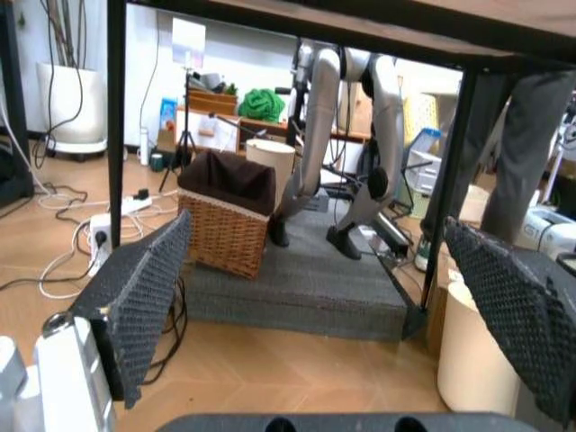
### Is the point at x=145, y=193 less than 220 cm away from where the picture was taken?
yes

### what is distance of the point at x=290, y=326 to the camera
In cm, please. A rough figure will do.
roughly 100 cm

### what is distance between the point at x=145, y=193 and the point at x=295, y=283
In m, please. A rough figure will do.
roughly 1.06 m

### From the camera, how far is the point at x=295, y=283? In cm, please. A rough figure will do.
roughly 103 cm

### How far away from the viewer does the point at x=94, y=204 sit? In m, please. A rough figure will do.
roughly 1.55 m

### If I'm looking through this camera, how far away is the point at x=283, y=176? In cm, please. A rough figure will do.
roughly 136 cm

